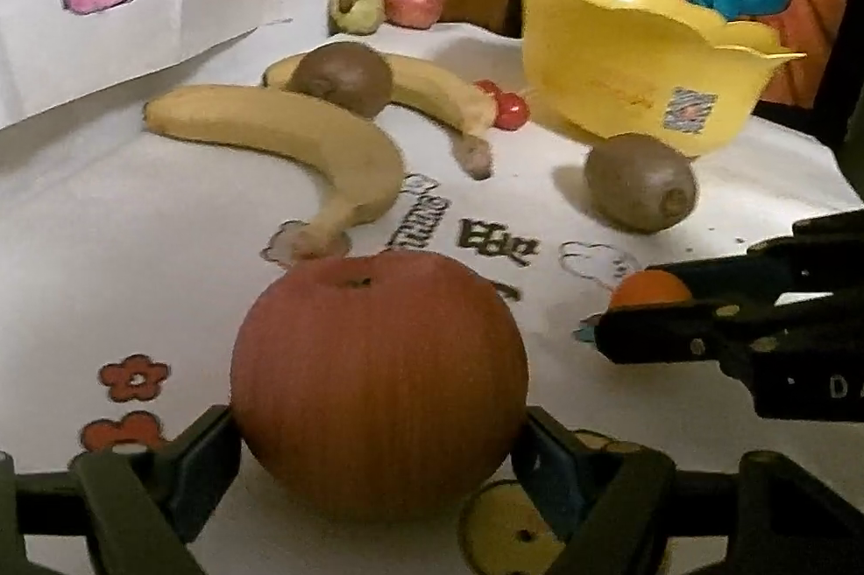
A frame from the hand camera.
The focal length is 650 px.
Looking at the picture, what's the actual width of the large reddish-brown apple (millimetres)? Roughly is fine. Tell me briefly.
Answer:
Roughly 59 mm.
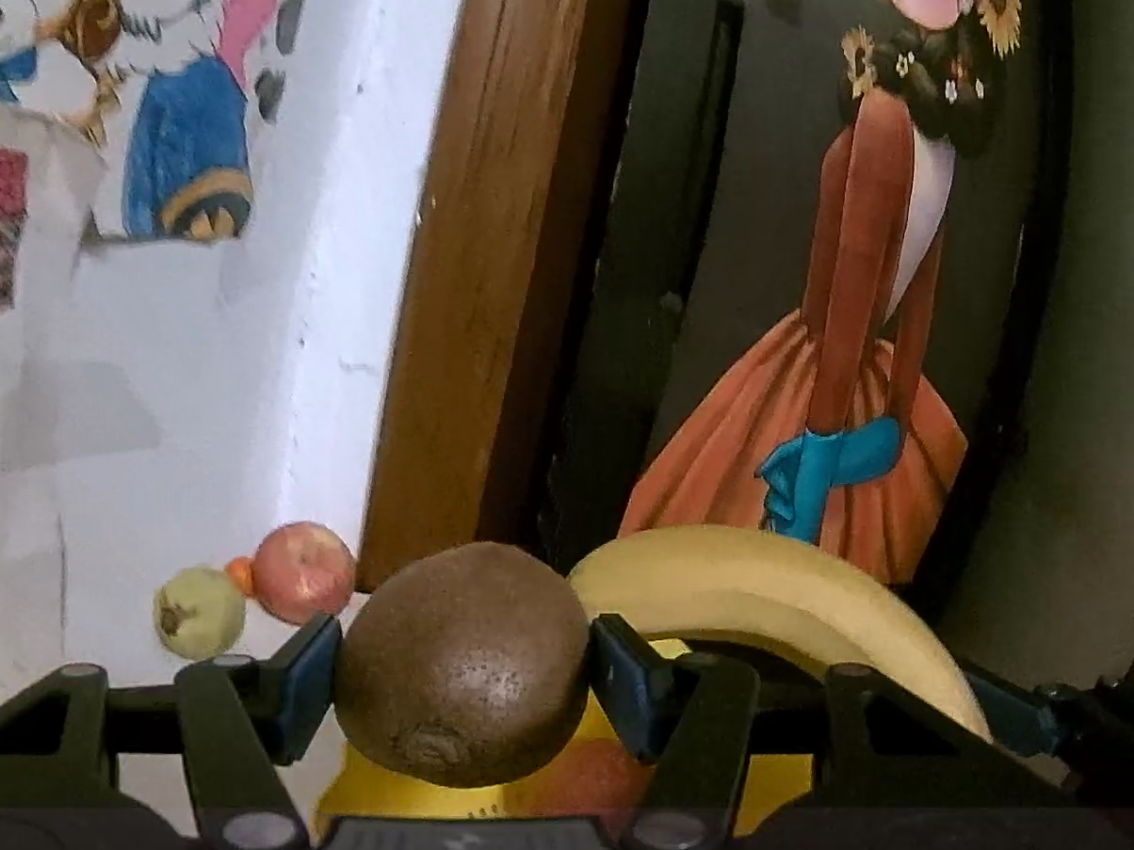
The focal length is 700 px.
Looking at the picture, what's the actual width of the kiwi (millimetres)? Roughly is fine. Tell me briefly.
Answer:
Roughly 49 mm.
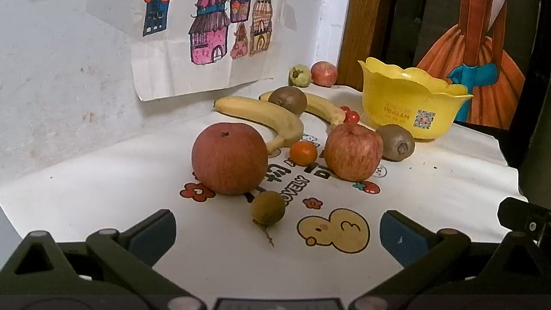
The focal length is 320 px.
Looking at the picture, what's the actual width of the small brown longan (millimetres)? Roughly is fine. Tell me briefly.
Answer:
Roughly 27 mm.
